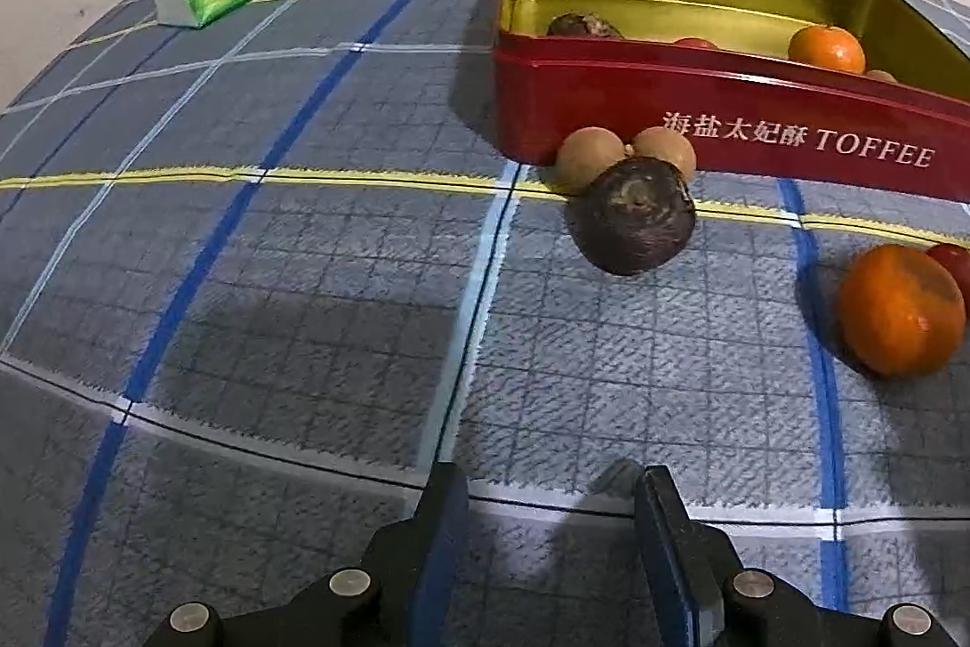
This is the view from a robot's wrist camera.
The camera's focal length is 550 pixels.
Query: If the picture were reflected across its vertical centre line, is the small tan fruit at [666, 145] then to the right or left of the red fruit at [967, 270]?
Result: right
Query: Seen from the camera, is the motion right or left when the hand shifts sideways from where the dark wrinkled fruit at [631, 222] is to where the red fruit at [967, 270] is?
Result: right
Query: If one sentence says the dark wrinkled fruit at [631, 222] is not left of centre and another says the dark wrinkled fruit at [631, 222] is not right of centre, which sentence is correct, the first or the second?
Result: the first
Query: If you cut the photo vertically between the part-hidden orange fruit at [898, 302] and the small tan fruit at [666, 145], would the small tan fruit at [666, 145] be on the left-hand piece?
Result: yes
